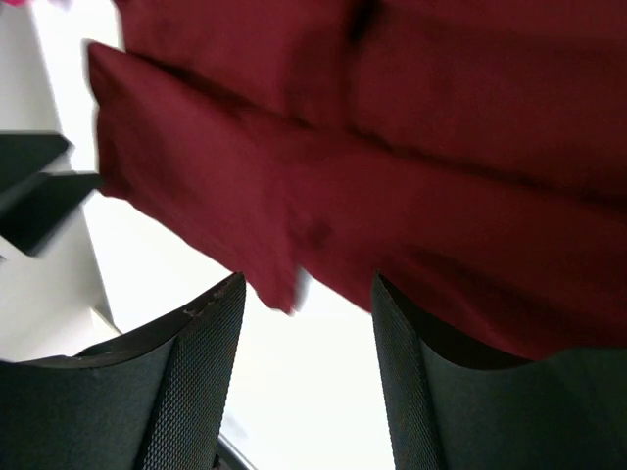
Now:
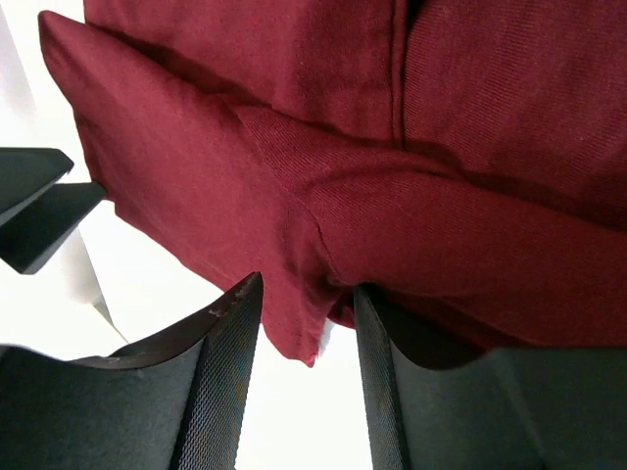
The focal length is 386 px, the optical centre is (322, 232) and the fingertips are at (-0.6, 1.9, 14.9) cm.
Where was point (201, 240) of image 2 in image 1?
[205, 218]
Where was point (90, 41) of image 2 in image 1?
[127, 64]
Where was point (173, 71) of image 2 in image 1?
[192, 86]
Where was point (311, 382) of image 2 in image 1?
[293, 330]
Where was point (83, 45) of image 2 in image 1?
[121, 67]
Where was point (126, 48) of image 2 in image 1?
[156, 69]
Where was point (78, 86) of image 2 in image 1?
[112, 98]
